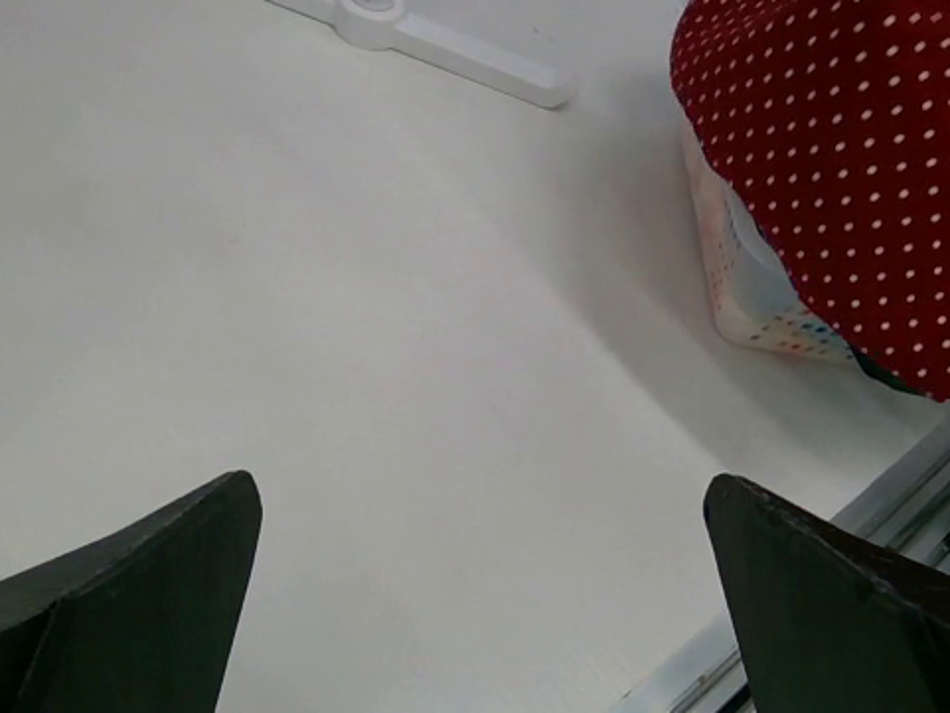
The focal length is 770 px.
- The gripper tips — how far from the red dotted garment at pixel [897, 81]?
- 32.4 centimeters
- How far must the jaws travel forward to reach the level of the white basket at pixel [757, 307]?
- 27.1 centimeters
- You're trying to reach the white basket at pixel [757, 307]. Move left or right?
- Right
